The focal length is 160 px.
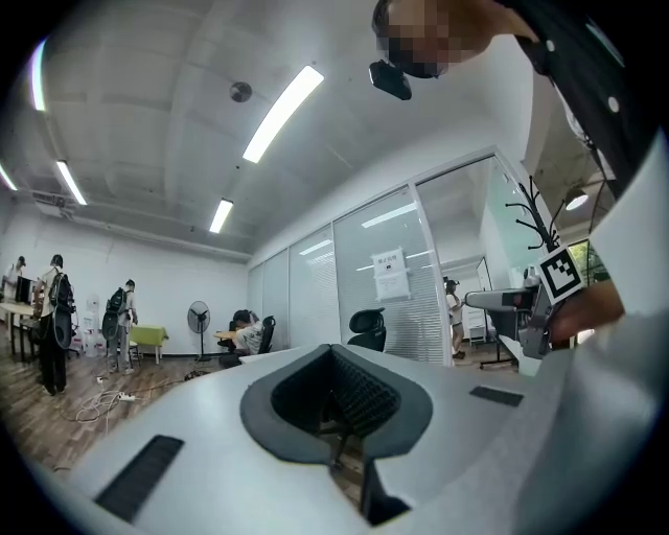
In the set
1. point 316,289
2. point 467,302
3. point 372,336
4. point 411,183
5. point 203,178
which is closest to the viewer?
point 467,302

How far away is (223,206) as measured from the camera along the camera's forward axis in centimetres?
220.6

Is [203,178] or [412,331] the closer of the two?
[412,331]

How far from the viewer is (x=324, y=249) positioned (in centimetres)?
219.0

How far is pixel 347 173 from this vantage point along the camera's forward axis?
2133 millimetres

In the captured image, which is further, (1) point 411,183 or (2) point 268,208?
(2) point 268,208

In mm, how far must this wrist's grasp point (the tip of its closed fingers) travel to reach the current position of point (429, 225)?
1535

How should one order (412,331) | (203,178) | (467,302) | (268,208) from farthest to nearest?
(268,208) → (203,178) → (412,331) → (467,302)

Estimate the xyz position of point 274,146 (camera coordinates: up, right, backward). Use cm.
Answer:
(192.9, -93.6, -208.8)

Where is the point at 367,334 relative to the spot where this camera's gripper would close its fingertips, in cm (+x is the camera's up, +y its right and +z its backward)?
(-39.0, 21.6, -85.9)

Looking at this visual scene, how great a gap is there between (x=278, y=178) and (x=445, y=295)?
10.536ft

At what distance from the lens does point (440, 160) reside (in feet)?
4.104

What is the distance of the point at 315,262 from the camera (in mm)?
2281

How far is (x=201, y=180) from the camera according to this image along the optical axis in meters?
2.441

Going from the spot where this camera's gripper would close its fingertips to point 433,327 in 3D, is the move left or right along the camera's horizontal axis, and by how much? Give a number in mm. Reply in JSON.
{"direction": "right", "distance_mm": 834}

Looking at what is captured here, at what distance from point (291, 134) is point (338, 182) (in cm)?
104.5

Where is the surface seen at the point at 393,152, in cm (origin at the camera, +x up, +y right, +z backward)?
(144.8, 76.1, -165.9)

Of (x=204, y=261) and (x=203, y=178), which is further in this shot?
(x=204, y=261)

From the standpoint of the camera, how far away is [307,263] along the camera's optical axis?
239.5 centimetres

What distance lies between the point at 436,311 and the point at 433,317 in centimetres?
5.2

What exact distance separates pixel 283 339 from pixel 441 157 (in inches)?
132.41

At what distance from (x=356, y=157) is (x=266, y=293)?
121.64 inches

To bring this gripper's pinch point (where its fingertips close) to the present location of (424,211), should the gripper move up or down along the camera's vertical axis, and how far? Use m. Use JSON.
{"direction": "up", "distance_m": 0.580}

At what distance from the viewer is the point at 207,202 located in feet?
9.991

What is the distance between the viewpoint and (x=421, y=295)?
1259mm

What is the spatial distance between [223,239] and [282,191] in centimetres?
231.4

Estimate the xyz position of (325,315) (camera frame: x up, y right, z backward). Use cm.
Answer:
(-62.1, -9.4, -198.2)
